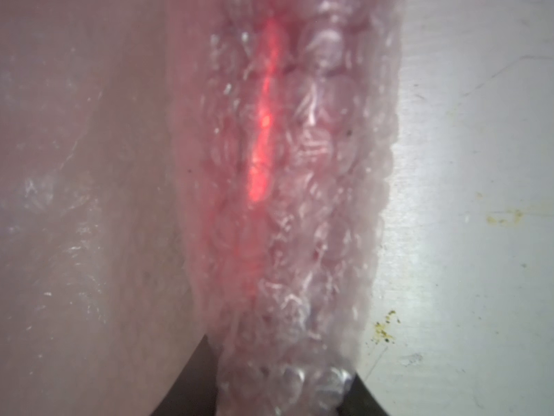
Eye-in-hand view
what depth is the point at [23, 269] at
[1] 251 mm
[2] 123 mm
[2]
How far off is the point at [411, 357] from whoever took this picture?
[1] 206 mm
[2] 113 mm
[2]
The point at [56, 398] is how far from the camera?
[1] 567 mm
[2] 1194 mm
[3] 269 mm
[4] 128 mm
[4]
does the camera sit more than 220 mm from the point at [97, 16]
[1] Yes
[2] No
[2]
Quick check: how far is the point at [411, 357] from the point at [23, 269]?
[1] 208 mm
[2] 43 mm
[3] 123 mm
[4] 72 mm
[1]
